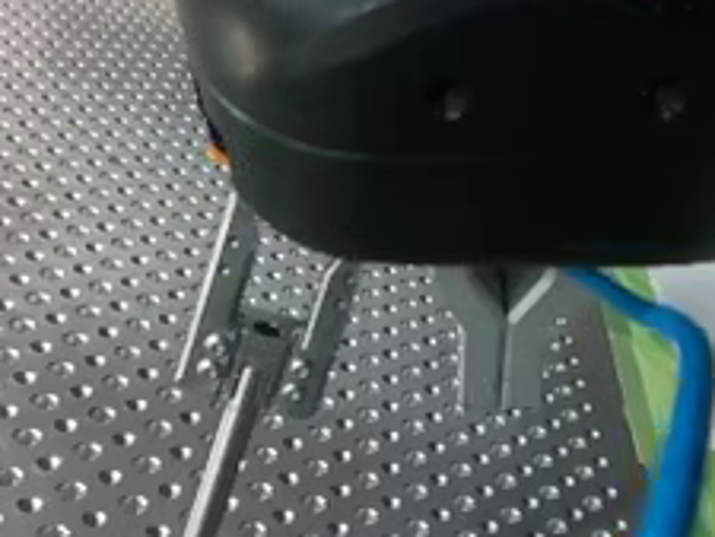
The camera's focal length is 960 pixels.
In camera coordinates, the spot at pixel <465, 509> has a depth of 37.0 centimeters.
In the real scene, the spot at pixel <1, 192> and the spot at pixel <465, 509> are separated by 26.1 centimeters, point to point.
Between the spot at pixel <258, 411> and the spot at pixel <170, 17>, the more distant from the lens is the spot at pixel <170, 17>.
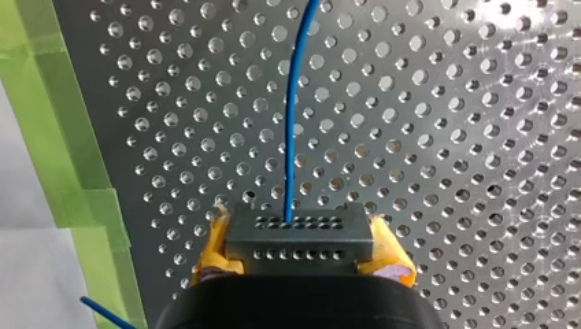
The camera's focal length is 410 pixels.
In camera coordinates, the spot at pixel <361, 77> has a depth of 25.5 centimeters.
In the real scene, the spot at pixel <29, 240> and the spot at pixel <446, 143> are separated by 30.5 centimeters, point to point.
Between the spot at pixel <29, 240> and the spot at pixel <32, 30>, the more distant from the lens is the spot at pixel <29, 240>.
